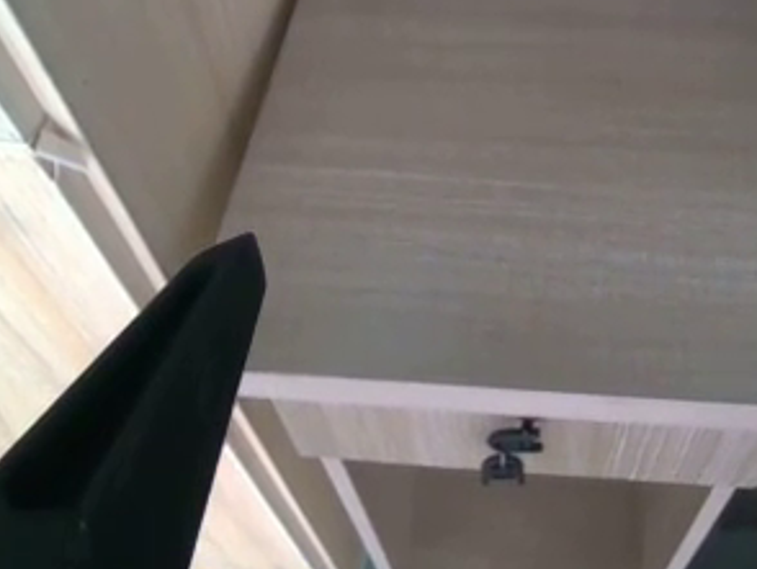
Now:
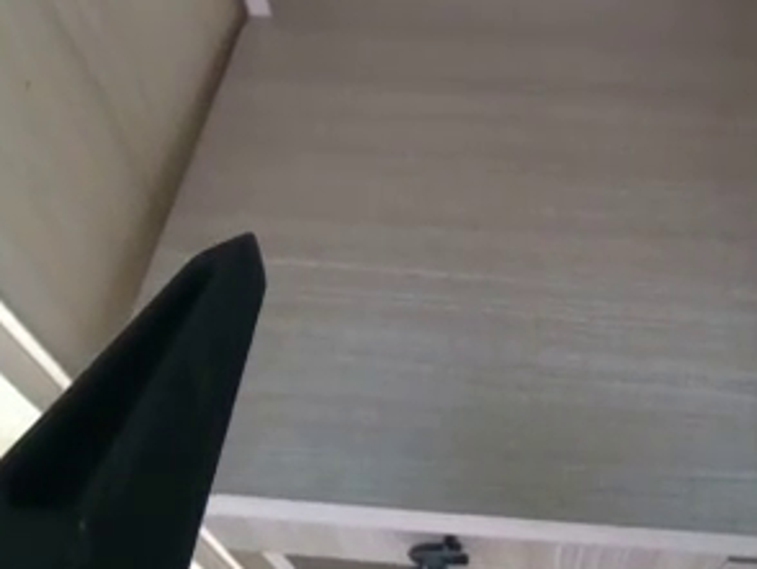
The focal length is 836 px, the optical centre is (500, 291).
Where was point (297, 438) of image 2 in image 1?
[387, 325]
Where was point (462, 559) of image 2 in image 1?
[537, 446]
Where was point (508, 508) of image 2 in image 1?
[586, 384]
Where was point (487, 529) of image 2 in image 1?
[563, 409]
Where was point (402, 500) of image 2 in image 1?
[481, 379]
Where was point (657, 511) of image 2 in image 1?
[724, 386]
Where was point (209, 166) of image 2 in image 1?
[288, 88]
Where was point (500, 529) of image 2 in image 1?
[575, 408]
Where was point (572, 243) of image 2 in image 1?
[633, 156]
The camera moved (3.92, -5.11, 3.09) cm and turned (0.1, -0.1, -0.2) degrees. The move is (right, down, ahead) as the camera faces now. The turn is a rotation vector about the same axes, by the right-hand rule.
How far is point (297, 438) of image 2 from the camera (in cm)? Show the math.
In image 1: (387, 325)
Lens distortion: small
With the camera's turn undone = (387, 325) rotated by (-0.1, 0.1, 0.2) degrees = (388, 326)
Disparity in y = 326 - 438 = -112 px
Pixels from centre = 326 - 291 = 35 px
Depth = (focal length * move down - pixels from centre * move ahead) / disparity = (836 * (-5.11) - 35 * 3.09) / (-112) = (-4271.96 - 108.15) / (-112) = -4380.11 / (-112) = 39.1 cm
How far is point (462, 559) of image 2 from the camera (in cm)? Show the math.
In image 1: (537, 446)
Lens distortion: small
With the camera's turn undone = (537, 446) rotated by (-0.1, 0.1, 0.2) degrees = (538, 448)
Disparity in y = 448 - 559 = -111 px
Pixels from centre = 448 - 291 = 157 px
Depth = (focal length * move down - pixels from centre * move ahead) / disparity = (836 * (-5.11) - 157 * 3.09) / (-111) = (-4271.96 - 485.13) / (-111) = -4757.09 / (-111) = 42.9 cm
